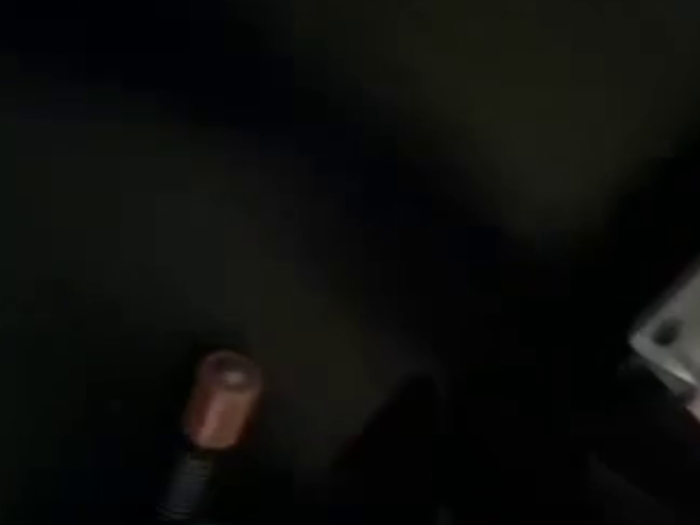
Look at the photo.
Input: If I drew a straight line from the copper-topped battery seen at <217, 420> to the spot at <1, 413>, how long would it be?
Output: Roughly 4.2 centimeters in a straight line.
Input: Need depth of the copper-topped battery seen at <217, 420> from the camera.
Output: 15.2 centimeters or so.
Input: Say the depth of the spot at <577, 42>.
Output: It's about 13.6 centimeters away.
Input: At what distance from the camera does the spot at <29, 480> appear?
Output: Around 14.3 centimeters.
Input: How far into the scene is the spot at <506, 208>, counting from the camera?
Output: 15.6 centimeters or so.
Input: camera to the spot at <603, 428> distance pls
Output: Its depth is about 18.3 centimeters.
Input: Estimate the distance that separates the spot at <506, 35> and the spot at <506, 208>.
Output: I get 4.1 centimeters.
